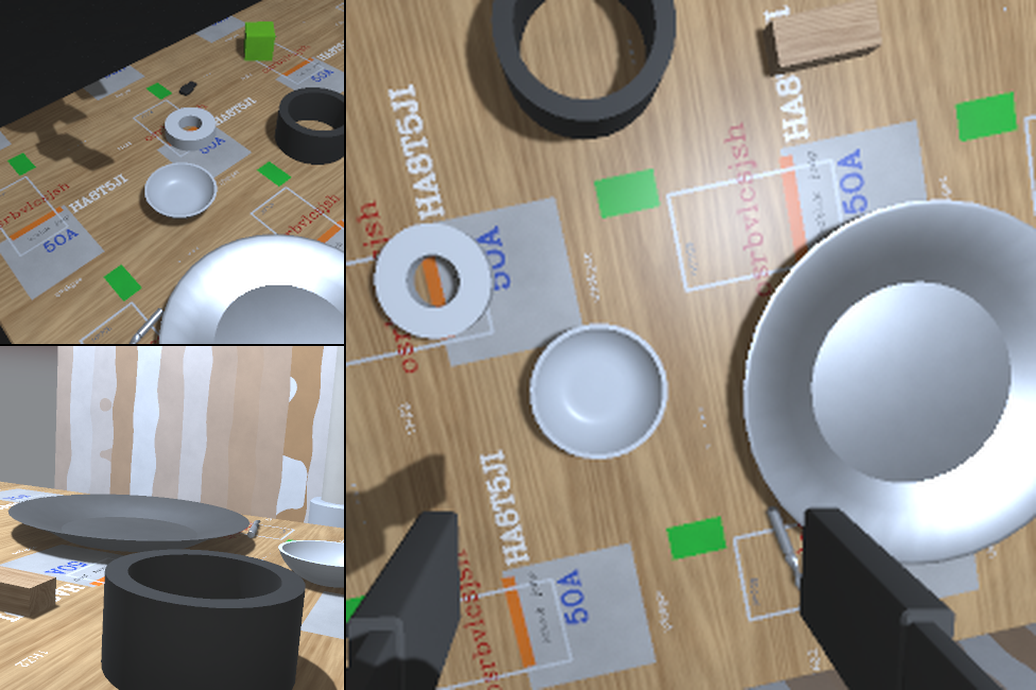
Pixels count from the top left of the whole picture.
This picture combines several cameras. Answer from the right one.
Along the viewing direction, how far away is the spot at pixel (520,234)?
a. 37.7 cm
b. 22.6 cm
a. 37.7 cm
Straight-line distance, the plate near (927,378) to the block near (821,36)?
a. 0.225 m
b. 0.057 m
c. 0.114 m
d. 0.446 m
a. 0.225 m
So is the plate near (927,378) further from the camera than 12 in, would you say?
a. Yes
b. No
a. Yes
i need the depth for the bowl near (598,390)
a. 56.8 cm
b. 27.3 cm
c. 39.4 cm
c. 39.4 cm
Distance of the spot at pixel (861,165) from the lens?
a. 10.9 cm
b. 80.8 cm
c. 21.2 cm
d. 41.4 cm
d. 41.4 cm
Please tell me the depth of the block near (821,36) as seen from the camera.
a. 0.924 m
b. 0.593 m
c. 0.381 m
c. 0.381 m
